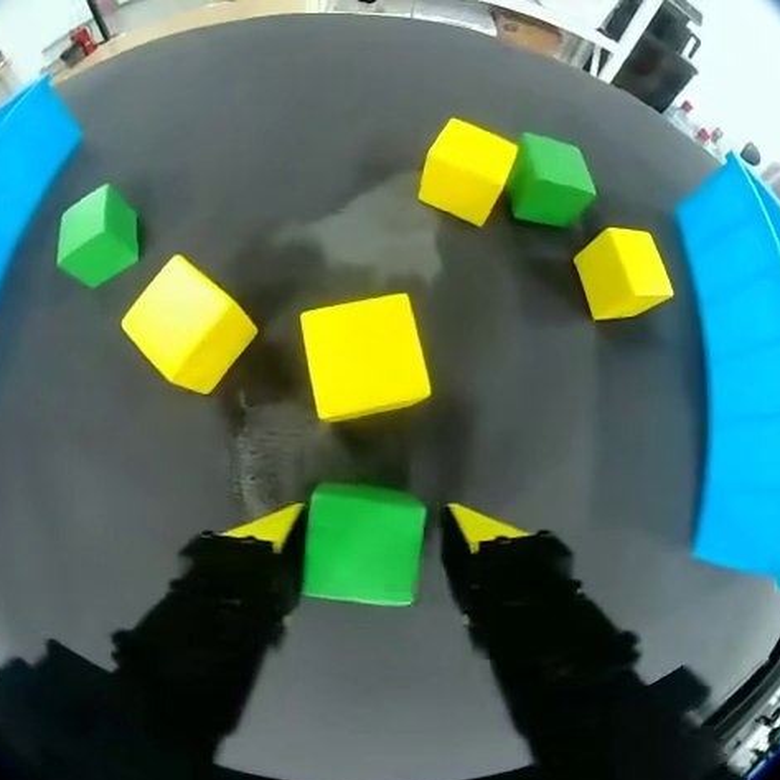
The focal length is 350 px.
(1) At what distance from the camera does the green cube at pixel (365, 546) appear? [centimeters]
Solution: It's 8.6 centimeters away.
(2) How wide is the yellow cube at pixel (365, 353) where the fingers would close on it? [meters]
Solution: Just about 0.029 meters.
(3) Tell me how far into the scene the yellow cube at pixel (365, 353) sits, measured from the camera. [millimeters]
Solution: The depth is 87 millimeters.
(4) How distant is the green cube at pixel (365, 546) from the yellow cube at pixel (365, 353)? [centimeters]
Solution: Roughly 5.1 centimeters in a straight line.
